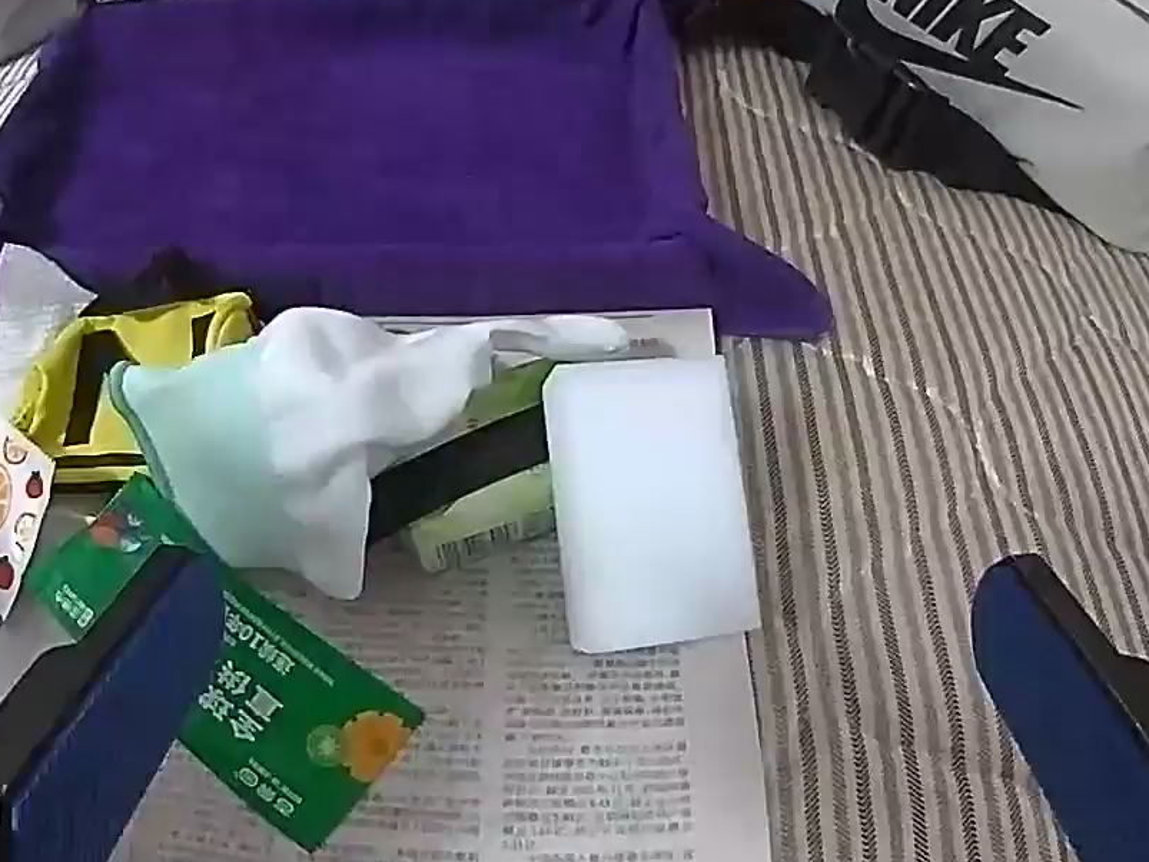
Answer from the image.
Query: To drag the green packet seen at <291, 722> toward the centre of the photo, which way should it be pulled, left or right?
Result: right
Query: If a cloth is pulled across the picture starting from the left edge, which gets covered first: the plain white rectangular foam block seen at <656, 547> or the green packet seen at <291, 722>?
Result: the green packet
